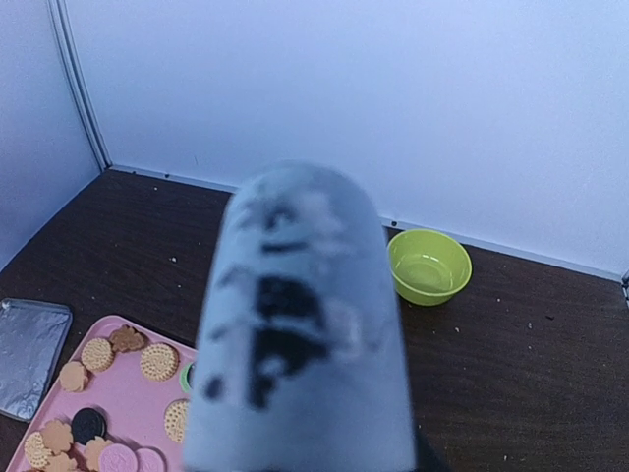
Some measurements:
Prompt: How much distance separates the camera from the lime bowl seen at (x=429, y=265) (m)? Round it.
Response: The camera is 0.44 metres from the lime bowl seen at (x=429, y=265).

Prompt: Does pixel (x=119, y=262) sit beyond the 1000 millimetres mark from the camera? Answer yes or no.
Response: no

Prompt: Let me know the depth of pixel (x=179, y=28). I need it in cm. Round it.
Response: Roughly 43 centimetres.

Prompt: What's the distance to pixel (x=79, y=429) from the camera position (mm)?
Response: Estimated at 260 millimetres.

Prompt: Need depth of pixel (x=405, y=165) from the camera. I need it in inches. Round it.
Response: Its depth is about 19 inches.

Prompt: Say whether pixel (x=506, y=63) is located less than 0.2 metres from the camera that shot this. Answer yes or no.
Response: no

